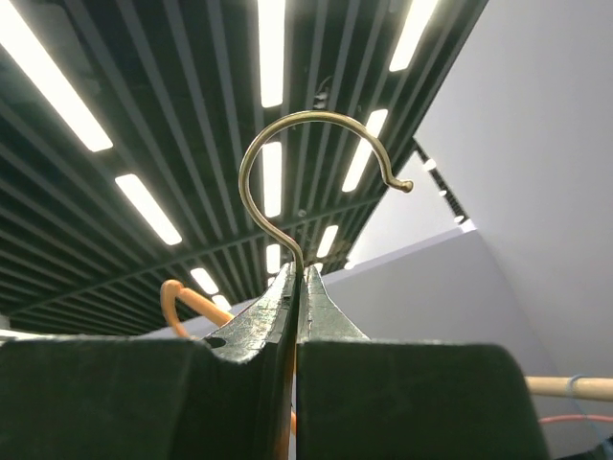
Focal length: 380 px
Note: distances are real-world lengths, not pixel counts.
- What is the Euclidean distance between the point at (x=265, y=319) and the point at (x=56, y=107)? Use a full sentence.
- Taking depth into account, the point at (x=265, y=319) and the point at (x=56, y=107) are 6.1 feet apart.
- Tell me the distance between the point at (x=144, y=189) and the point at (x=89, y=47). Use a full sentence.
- The real-world distance between the point at (x=144, y=189) and the point at (x=89, y=47) is approximately 3.6 feet.
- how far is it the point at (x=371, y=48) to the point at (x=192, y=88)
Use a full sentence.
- From the point at (x=371, y=48) to the point at (x=192, y=88) it is 3.3 feet.
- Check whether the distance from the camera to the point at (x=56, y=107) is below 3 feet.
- no
